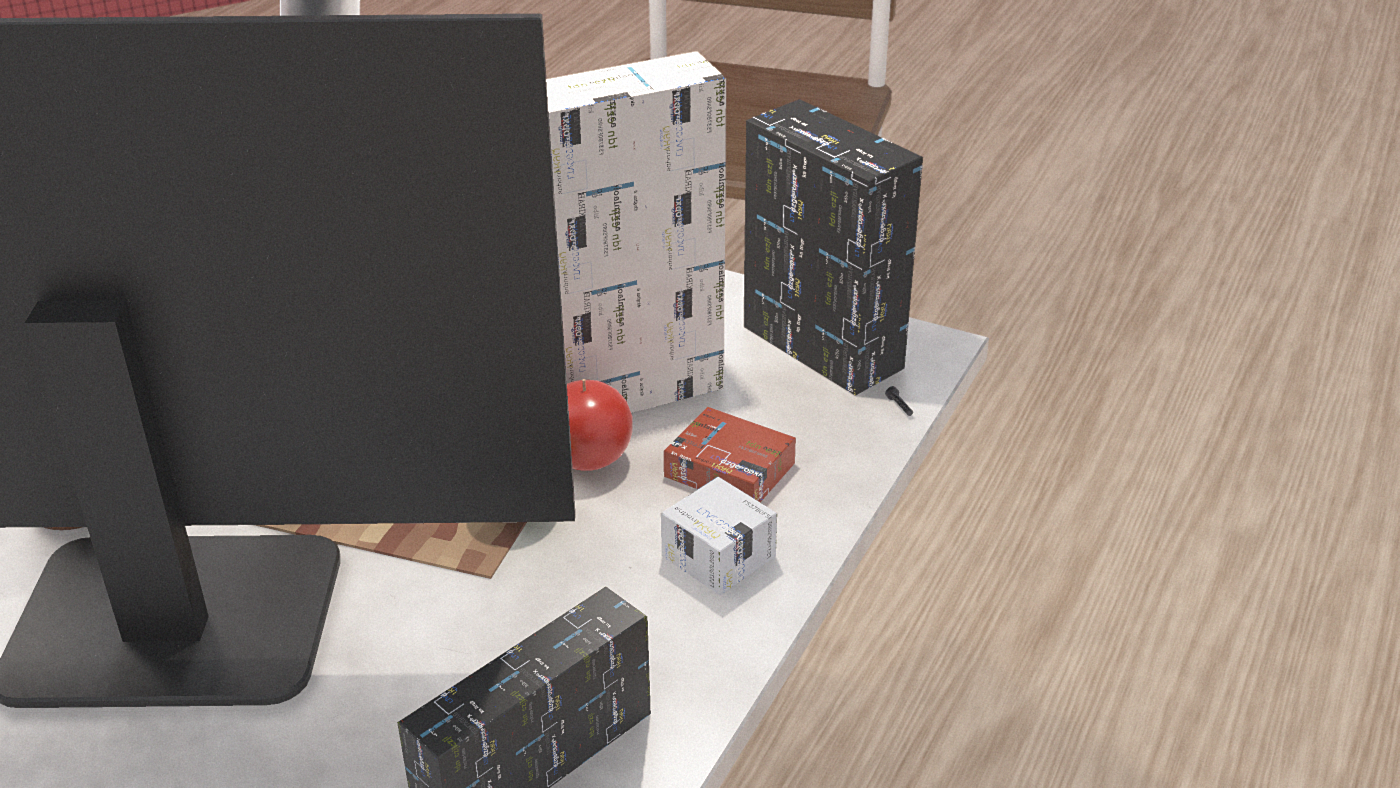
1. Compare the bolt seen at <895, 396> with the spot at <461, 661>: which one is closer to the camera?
the spot at <461, 661>
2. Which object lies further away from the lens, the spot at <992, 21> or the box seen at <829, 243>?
the spot at <992, 21>
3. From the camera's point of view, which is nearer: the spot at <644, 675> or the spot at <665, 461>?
the spot at <644, 675>
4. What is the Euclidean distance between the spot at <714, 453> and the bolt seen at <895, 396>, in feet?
0.6 feet
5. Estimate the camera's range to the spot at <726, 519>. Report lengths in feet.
3.8 feet
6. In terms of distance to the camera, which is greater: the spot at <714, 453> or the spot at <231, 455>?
the spot at <714, 453>
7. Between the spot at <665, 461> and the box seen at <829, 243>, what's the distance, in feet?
0.8 feet
